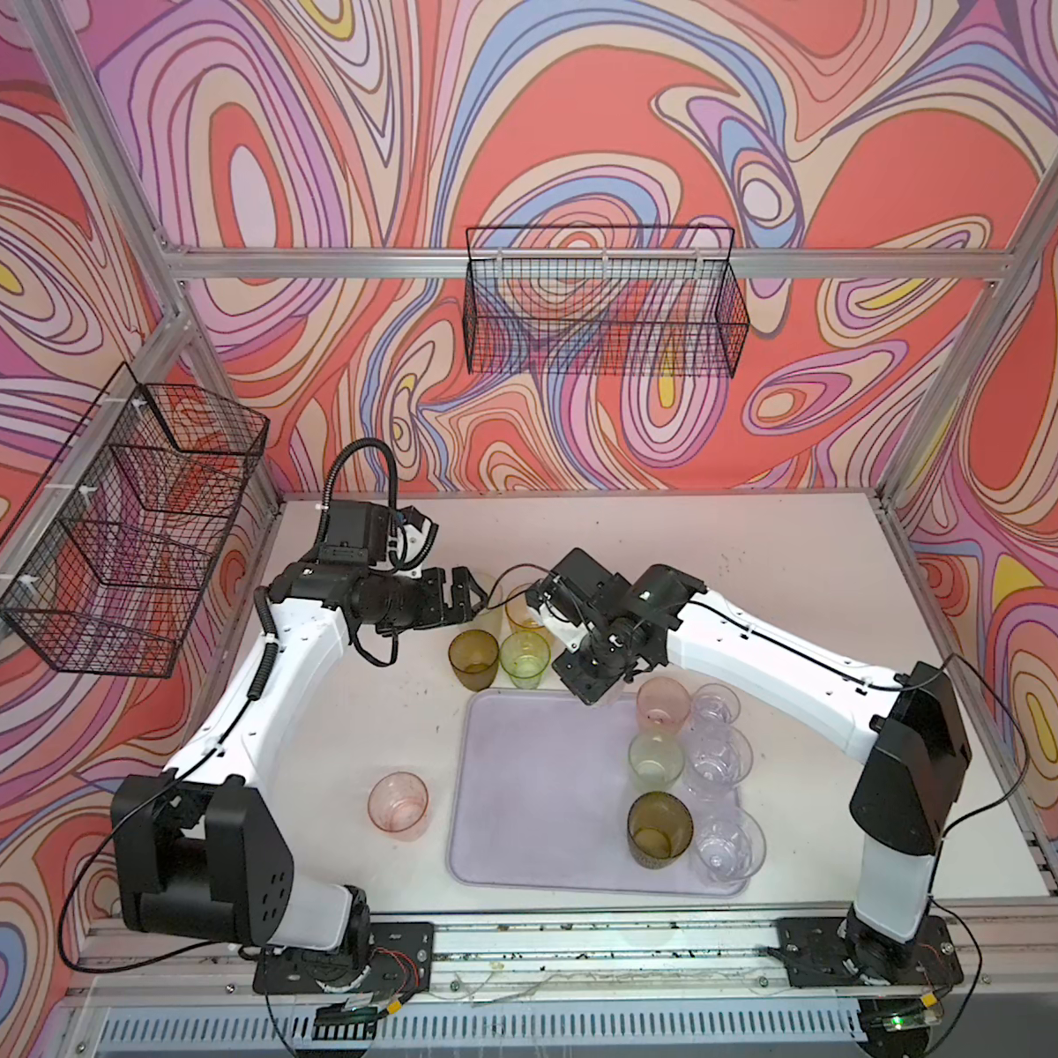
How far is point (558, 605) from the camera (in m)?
0.66
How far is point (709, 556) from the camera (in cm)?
113.8
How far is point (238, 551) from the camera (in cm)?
116.0
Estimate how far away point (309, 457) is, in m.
1.20
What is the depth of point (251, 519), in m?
1.22
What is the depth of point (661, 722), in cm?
93.2
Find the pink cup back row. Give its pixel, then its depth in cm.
(663, 703), 92.3 cm
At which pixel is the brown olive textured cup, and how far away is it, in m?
(659, 826), 0.834 m
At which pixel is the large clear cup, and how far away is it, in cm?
(731, 845), 82.3 cm
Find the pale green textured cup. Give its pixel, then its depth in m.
(655, 760), 0.895 m
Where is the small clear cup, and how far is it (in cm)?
(719, 704), 90.8 cm
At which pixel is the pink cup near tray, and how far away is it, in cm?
(399, 802), 86.2 cm
